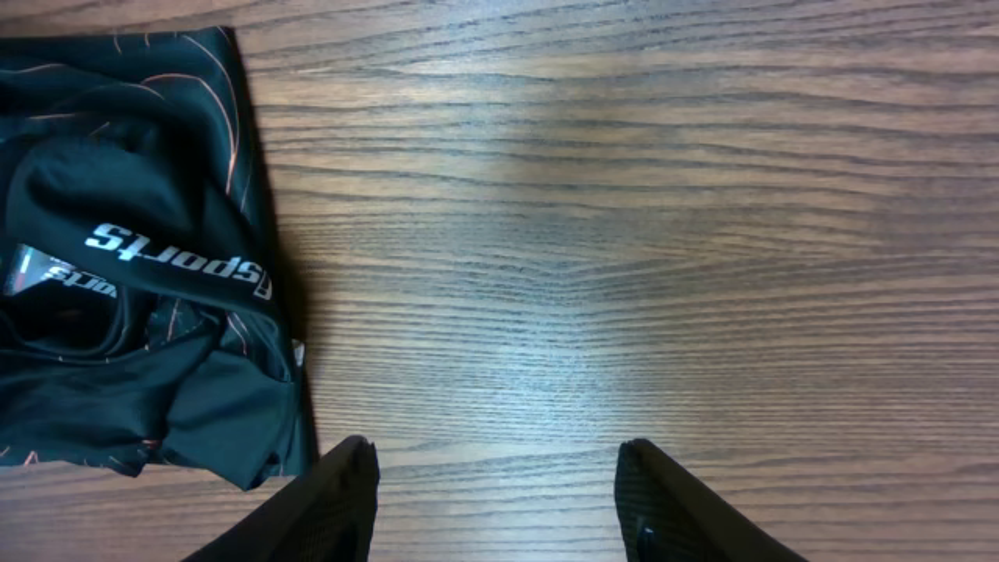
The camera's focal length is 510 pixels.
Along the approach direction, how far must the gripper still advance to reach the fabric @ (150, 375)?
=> The fingertips would draw even with the fabric @ (150, 375) after a forward move of 100 millimeters.
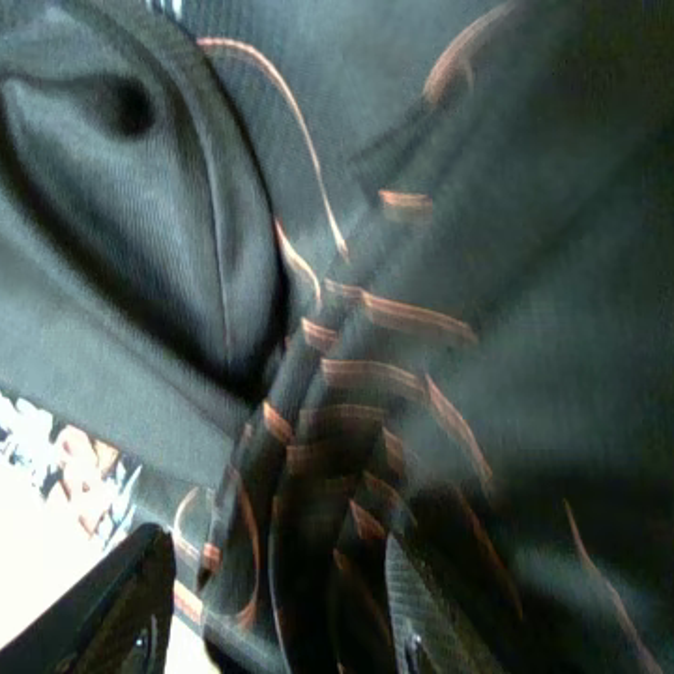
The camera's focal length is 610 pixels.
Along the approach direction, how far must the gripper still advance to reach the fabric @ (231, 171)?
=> The fingertips would draw even with the fabric @ (231, 171) after a forward move of 17 millimeters.
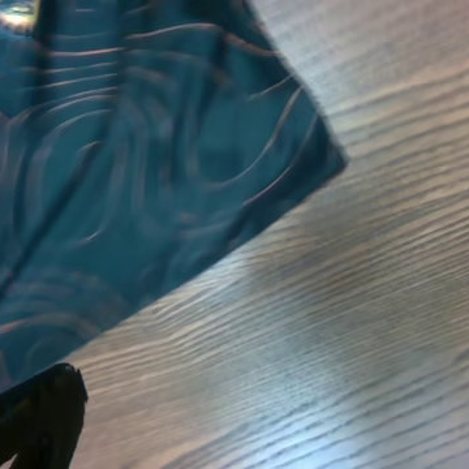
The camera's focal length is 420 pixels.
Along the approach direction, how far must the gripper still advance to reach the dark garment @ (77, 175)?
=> The fingertips would draw even with the dark garment @ (77, 175) after a forward move of 176 millimeters.
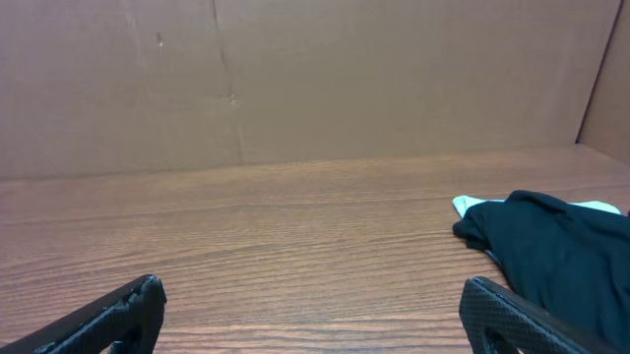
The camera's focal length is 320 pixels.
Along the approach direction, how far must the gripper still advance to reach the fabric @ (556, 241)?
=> The fingertips would draw even with the fabric @ (556, 241) after a forward move of 190 millimeters.
